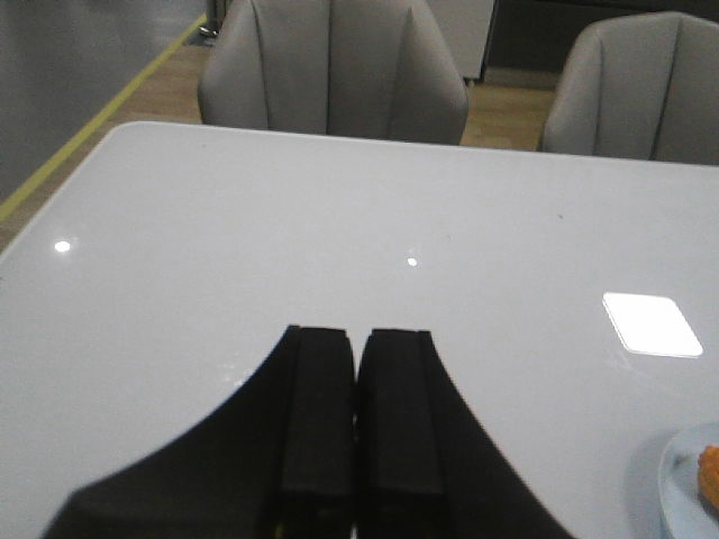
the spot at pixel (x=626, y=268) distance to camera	627 millimetres
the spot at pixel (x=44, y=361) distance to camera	457 millimetres
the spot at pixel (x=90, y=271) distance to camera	554 millimetres
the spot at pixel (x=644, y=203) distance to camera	751 millimetres
